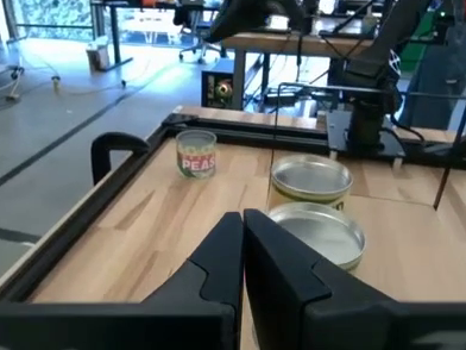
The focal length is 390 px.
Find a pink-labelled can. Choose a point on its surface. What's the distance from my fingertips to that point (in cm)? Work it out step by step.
Where the fingertips would meet: pixel (240, 227), depth ≈ 11.0 cm
Pink-labelled can: pixel (196, 142), depth ≈ 60.7 cm
Ahead = object depth - fingertip depth = 60.7 - 11.0 = 49.7 cm
Right of the fingertips ≈ -2.2 cm
Down from the fingertips ≈ -4.7 cm
Straight-line distance = √(ahead² + right² + down²) = √(49.7² + (-2.2)² + (-4.7)²) = 50.0 cm
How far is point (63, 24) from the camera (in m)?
4.968
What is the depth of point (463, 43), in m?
1.734
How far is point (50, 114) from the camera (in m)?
3.259
